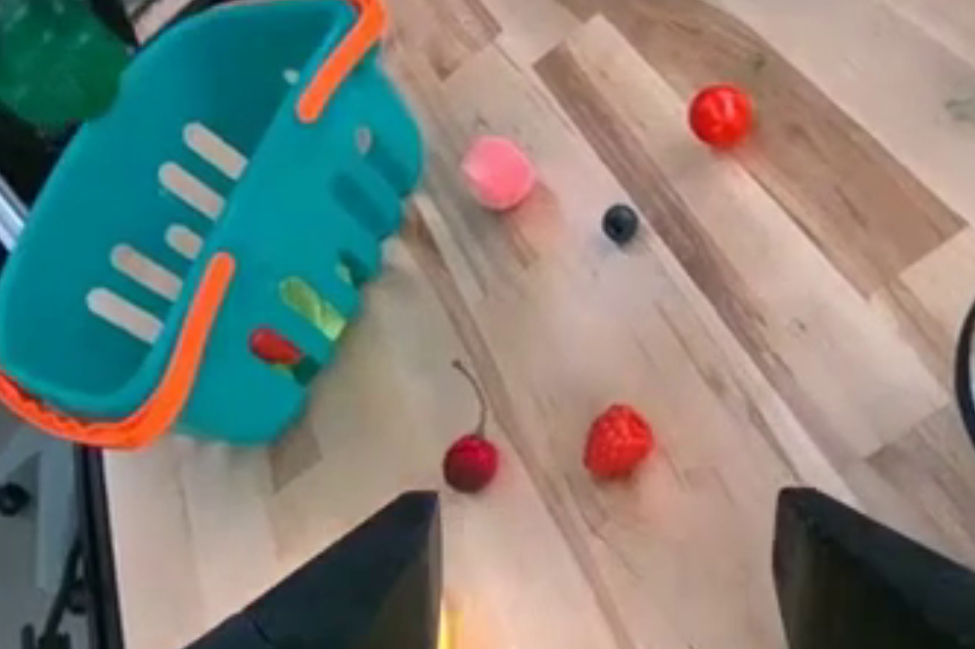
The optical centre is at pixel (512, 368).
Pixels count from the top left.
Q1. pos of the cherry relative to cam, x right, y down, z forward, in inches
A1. (-0.9, 1.5, 14.9)

